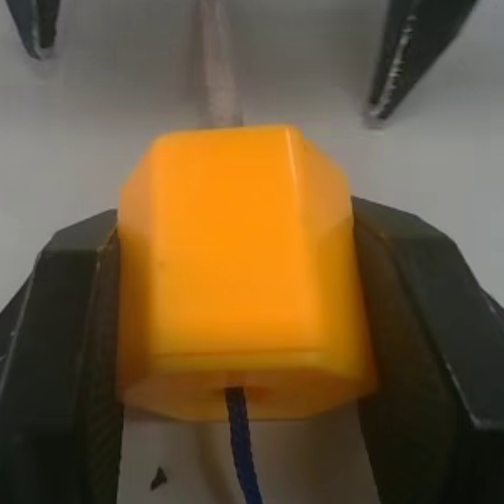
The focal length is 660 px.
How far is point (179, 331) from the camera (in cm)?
7.1
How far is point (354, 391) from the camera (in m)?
0.076
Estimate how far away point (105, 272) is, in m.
0.079
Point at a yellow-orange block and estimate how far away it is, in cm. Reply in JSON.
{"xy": [239, 277], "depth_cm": 7.3}
